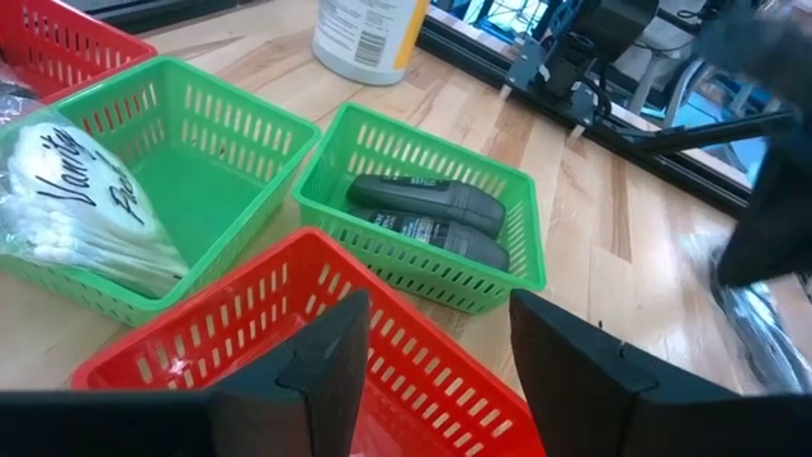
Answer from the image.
How far ahead of the fingertips is the dark bottle @ (440, 198), measured along the gripper's pointing direction?
A) 0.052 m
B) 0.028 m
C) 0.178 m
D) 0.097 m
C
Determine if the end effector, advanced 0.03 m along its pointing direction, would still be short of the red basket @ (440, 410).
A) Yes
B) No
A
